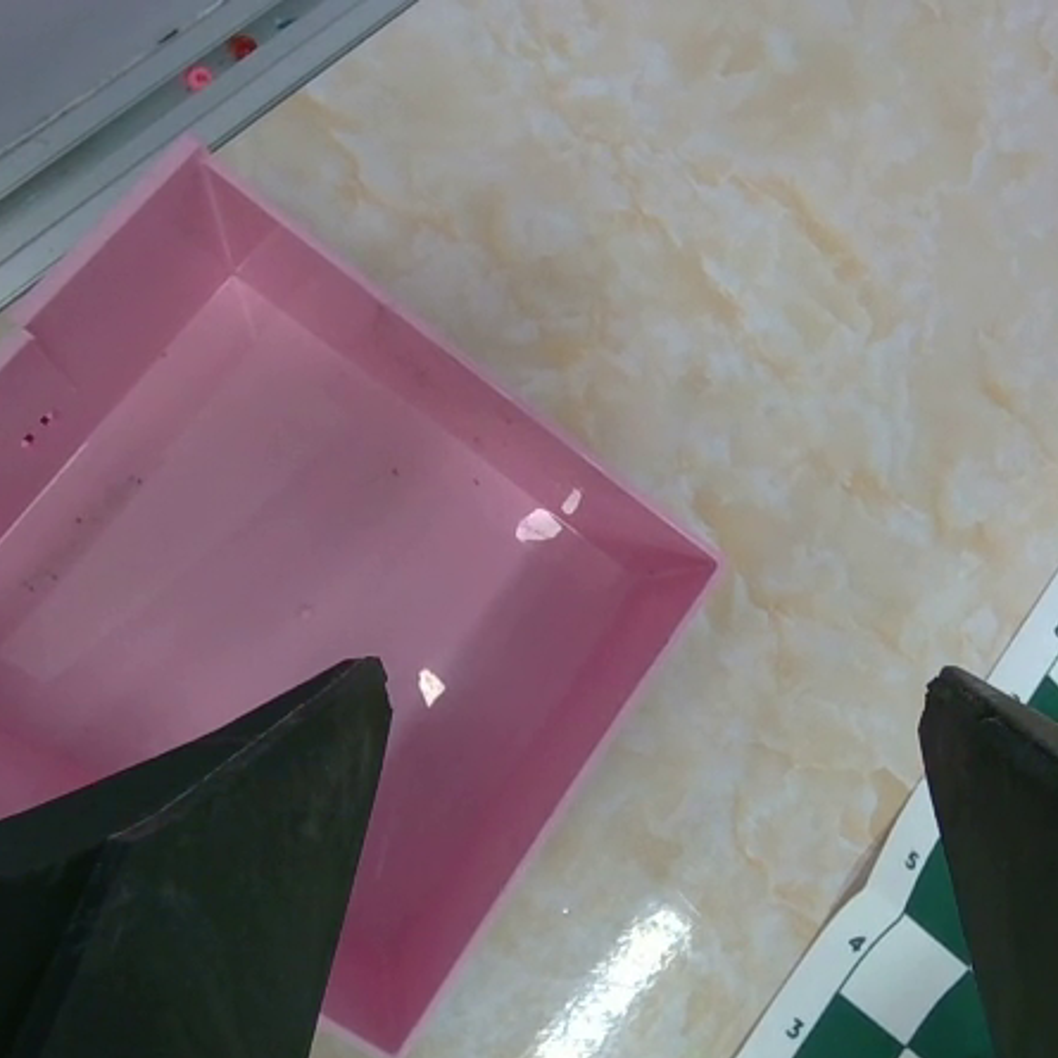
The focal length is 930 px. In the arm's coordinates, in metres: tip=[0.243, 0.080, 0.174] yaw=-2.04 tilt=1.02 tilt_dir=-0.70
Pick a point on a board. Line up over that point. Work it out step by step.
Board: at (854, 1056)
Spot straight below the gripper: (483, 681)
Error right in the picture ≈ 0.136 m
Error up in the picture ≈ -0.135 m
Picture right, in the arm's axes = (cos(yaw), sin(yaw)) = (cos(-2.04), sin(-2.04)) = (-0.452, -0.892)
Picture up, in the arm's axes = (-sin(yaw), cos(yaw)) = (0.892, -0.452)
Move = error right × picture right + error up × picture up = 0.136 × (-0.452, -0.892) + (-0.135) × (0.892, -0.452) = (-0.182, -0.060) m
New position = tip + move = (0.243, 0.080) + (-0.182, -0.060) = (0.061, 0.020) m
Length of the move = √((-0.182)² + (-0.060)²) = 0.192 m
Lined up to begin with (within 0.02 m)? 0.192 ≥ 0.02, so no
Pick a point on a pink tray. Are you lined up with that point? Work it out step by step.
Pink tray: at (219, 481)
Spot straight below the gripper: (483, 681)
Error right in the picture ≈ -0.081 m
Error up in the picture ≈ 0.060 m
Picture right, in the arm's axes = (cos(yaw), sin(yaw)) = (cos(-2.04), sin(-2.04)) = (-0.452, -0.892)
Picture up, in the arm's axes = (-sin(yaw), cos(yaw)) = (0.892, -0.452)
Move = error right × picture right + error up × picture up = -0.081 × (-0.452, -0.892) + 0.060 × (0.892, -0.452) = (0.090, 0.045) m
New position = tip + move = (0.243, 0.080) + (0.090, 0.045) = (0.333, 0.125) m
Length of the move = √(0.090² + 0.045²) = 0.101 m
Lined up (within 0.02 m)? 0.101 ≥ 0.02, so no
